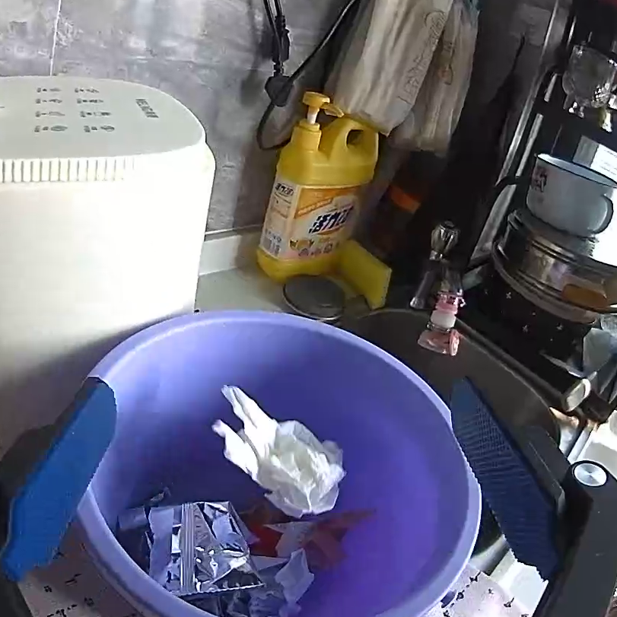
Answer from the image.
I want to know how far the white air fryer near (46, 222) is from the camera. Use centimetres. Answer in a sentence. Along the camera's viewing axis, the white air fryer near (46, 222) is 19.4 centimetres out.
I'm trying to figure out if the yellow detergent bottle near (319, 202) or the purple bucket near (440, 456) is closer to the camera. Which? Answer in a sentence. In the comparison between the yellow detergent bottle near (319, 202) and the purple bucket near (440, 456), the closer to the camera is the purple bucket.
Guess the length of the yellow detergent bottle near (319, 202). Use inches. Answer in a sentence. Based on the photo, the length of the yellow detergent bottle near (319, 202) is estimated at 9.0 inches.
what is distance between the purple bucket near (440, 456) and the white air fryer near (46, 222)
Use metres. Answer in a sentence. The 3D distance between the purple bucket near (440, 456) and the white air fryer near (46, 222) comes to 0.231 metres.
